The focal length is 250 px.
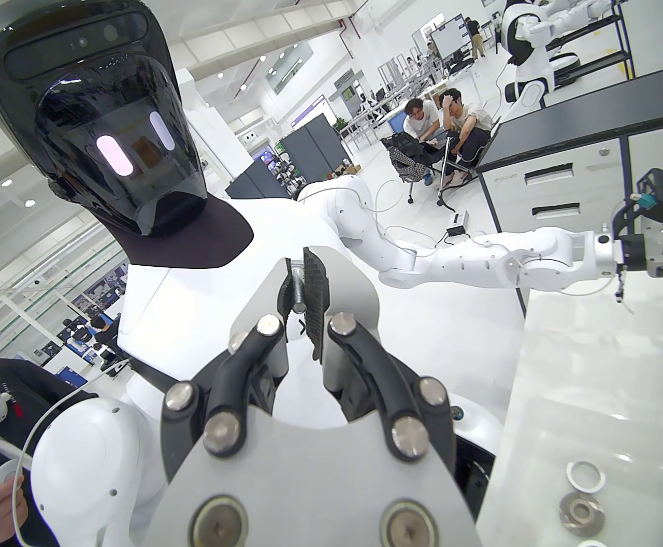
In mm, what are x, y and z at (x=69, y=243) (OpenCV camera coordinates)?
(-4359, -386, 4249)

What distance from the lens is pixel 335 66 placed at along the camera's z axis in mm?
5930

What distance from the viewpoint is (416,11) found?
4.822 metres

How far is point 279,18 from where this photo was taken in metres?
5.099

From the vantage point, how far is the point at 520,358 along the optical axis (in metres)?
0.486

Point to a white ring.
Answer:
[586,476]

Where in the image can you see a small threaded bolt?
[297,292]

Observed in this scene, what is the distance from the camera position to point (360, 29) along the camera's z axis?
18.592 feet

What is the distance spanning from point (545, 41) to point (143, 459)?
6.690ft

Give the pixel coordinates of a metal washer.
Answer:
(581, 513)

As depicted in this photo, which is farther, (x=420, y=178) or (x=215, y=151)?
(x=215, y=151)

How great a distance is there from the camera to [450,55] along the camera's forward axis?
4.072 metres

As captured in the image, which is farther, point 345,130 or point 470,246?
point 345,130

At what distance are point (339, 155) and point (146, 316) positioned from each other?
441.4 centimetres

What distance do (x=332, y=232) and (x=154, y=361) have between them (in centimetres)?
25.0

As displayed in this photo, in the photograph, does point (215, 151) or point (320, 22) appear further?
point (320, 22)

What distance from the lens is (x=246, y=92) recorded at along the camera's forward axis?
574.6 centimetres

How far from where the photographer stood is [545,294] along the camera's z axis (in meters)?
0.549

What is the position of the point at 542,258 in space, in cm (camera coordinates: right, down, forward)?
(37.5, -1.0, 38.9)

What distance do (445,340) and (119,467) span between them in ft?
4.807
